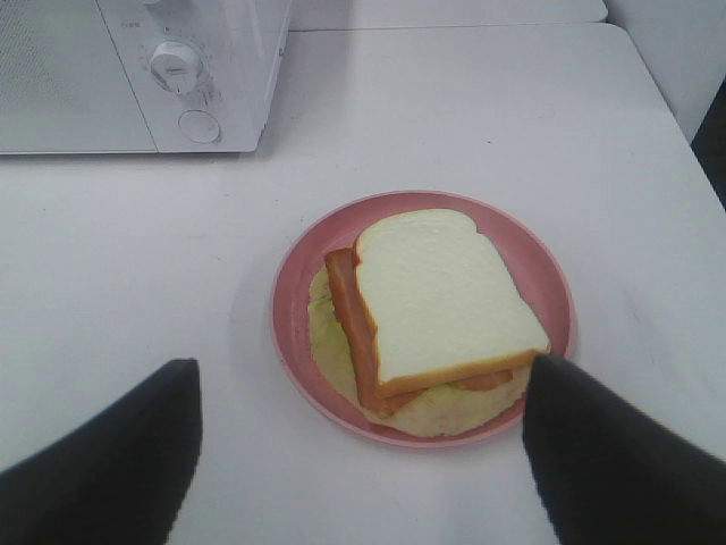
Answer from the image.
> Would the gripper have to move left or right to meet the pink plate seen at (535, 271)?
right
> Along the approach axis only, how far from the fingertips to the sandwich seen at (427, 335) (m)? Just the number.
0.204
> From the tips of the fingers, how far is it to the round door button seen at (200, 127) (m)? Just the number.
0.431
